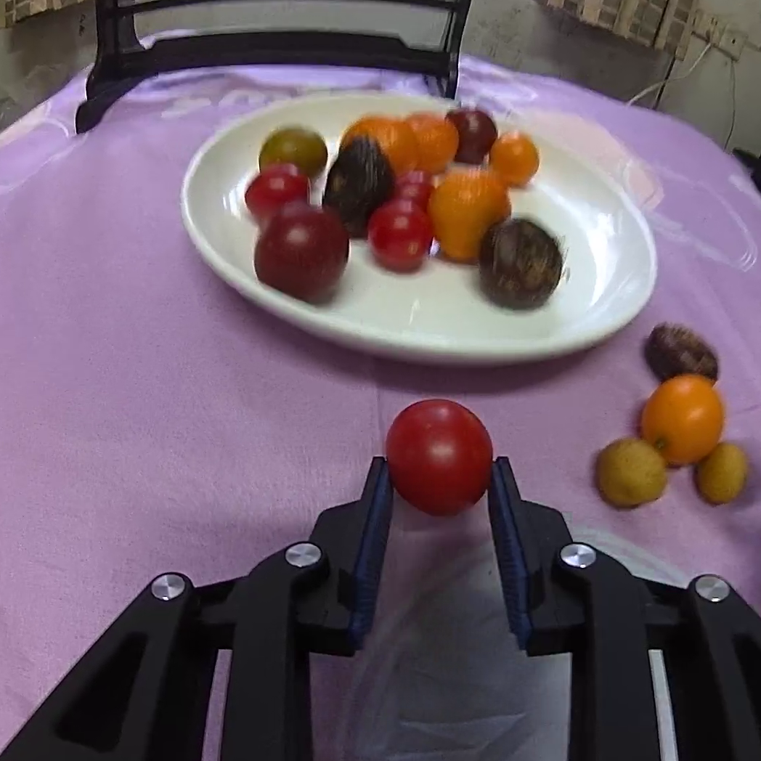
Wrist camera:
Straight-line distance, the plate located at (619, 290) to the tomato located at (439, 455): 5.7 inches.
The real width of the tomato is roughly 1.1 inches.
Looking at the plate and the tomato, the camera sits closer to the tomato.
